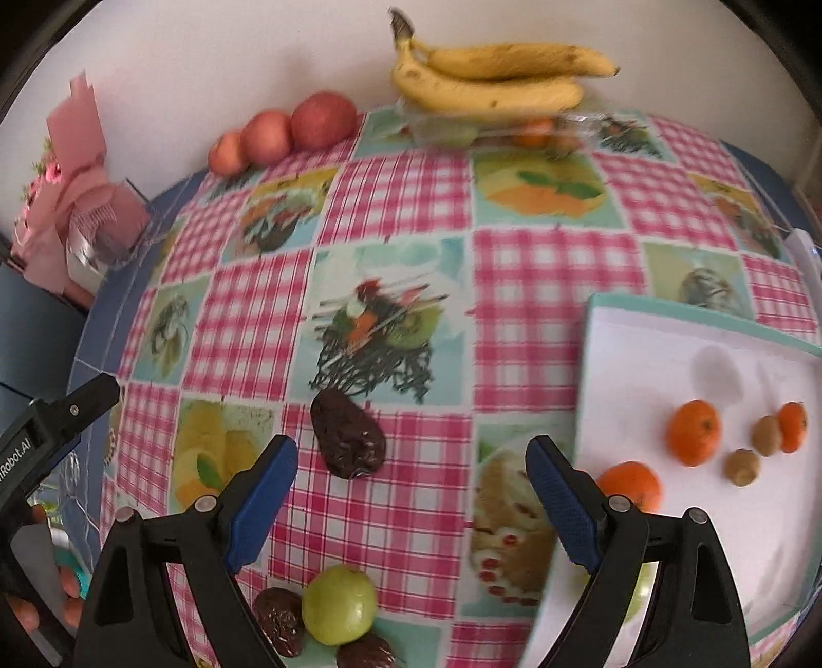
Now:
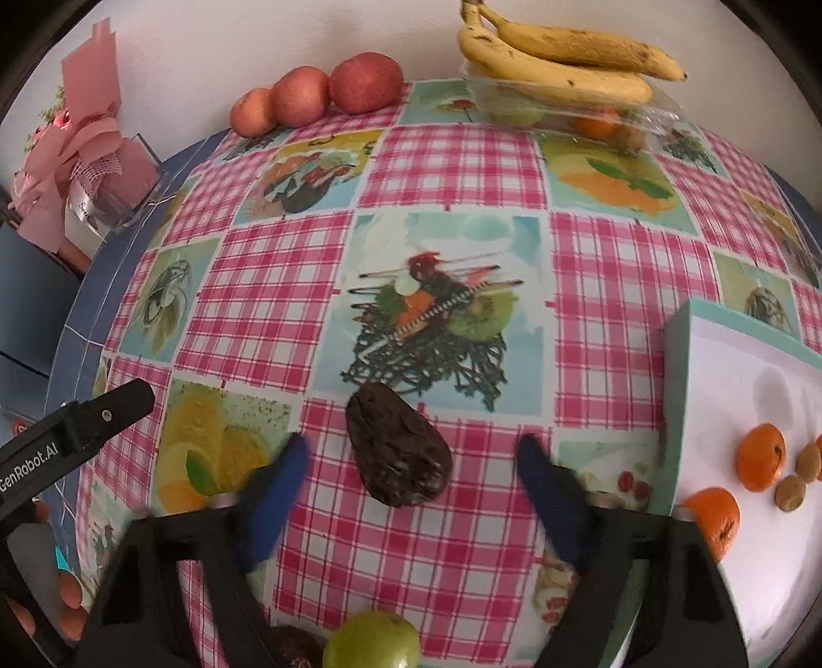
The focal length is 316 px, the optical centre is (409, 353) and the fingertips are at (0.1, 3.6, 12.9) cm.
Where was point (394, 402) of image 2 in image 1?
[342, 400]
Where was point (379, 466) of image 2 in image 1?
[330, 448]
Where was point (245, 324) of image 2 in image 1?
[236, 349]
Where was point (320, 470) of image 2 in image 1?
[297, 459]
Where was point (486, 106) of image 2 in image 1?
[422, 136]
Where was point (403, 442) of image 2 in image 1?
[345, 428]
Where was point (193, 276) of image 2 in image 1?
[191, 311]
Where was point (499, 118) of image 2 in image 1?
[437, 144]
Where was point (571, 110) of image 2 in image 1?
[499, 127]
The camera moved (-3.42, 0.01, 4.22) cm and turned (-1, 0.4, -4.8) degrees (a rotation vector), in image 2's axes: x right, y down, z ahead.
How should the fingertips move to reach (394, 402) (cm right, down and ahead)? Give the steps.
Same point in image 1: (342, 400)
Lens distortion: small
Corrected for the turn = (342, 400) rotated by (1, -0.4, 4.8) degrees = (336, 389)
Parallax in x = 336 − 394 = -58 px
Pixels from centre = 336 − 409 = -73 px
Depth = (focal length × move right − pixels from centre × move ahead) ÷ parallax = (316 × (-3.42) − (-73) × 4.22) ÷ (-58) = (-1080.72 − (-308.06)) ÷ (-58) = -772.66 ÷ (-58) = 13.3 cm
Right of the camera = (x − centre x) × depth ÷ focal length = (394 − 409) × 13.3 ÷ 316 = -0.6 cm
Down from the camera = (y − centre y) × depth ÷ focal length = (402 − 353) × 13.3 ÷ 316 = 2.1 cm
From the fingertips = (right, down, depth) − fingertips = (-0.6, 2.1, 13.3) − (0.1, 3.6, 12.9) = (-0.7, -1.5, 0.4) cm
Would closing now pinch that exact spot? maybe
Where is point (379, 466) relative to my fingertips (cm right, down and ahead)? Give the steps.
Same point in image 1: (330, 448)
Lens distortion: too large to triangulate
Depth ≈ 11.2 cm
Right of the camera ≈ -1.1 cm
Down from the camera ≈ 4.2 cm
From the fingertips = (right, down, depth) − fingertips = (-1.1, 4.2, 11.2) − (0.1, 3.6, 12.9) = (-1.2, 0.6, -1.7) cm
Would closing now pinch that exact spot? yes
